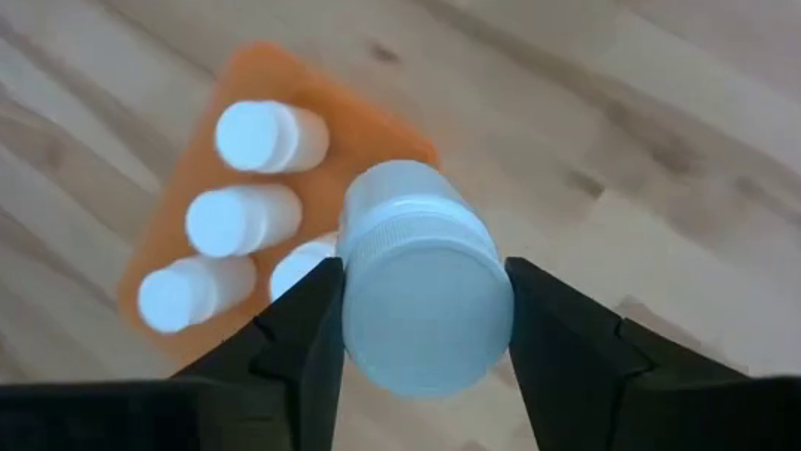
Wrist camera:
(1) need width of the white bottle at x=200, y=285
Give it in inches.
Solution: ~1.5 inches
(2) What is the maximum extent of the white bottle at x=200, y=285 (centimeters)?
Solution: ~7.2 centimeters
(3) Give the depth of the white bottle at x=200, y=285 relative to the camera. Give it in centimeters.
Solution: ~27.2 centimeters
